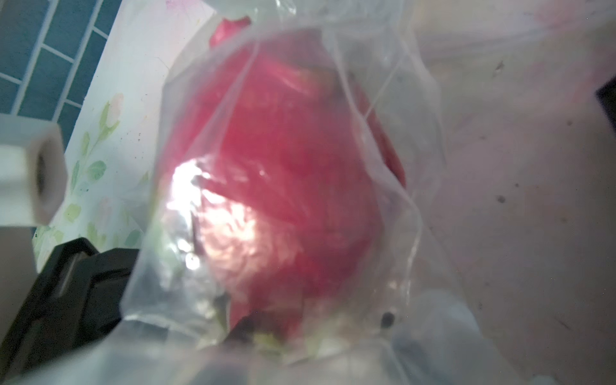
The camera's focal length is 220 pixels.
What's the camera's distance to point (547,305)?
91 mm
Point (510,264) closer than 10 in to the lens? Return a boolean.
true
